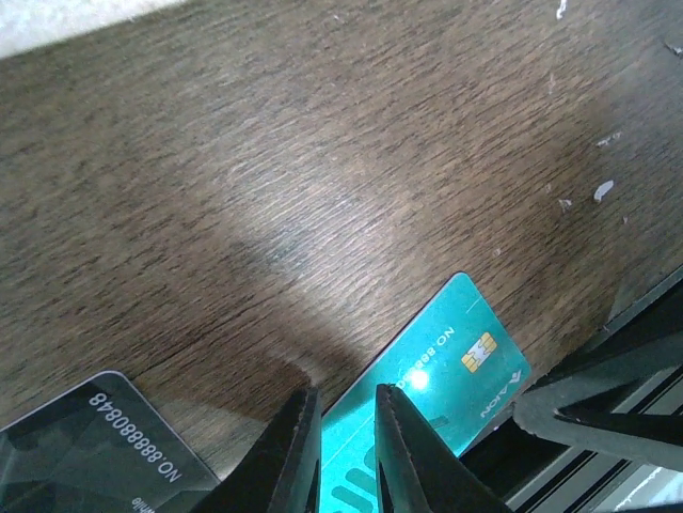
If you cut out the black Vip card @ (96, 451) and the teal card @ (456, 362) and pasted them in a row reversing their left-to-right order, which would be leftmost, the teal card @ (456, 362) or the black Vip card @ (96, 451)?
the teal card
For someone facing the lens head-on, which arm, left or right, could reach the teal card @ (456, 362) without crossing their body?
left
Reading the photo left to right like a line of English text, do you come to the black Vip card @ (96, 451) before or after the photo's centre?
before
